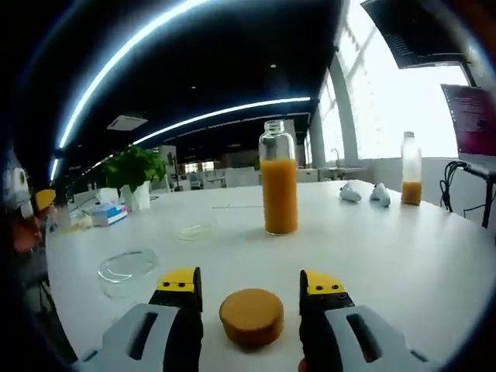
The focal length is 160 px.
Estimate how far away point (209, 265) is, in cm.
21.1
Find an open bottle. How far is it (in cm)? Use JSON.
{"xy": [278, 187], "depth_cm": 28.5}
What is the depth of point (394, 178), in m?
0.996
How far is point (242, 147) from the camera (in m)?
5.180
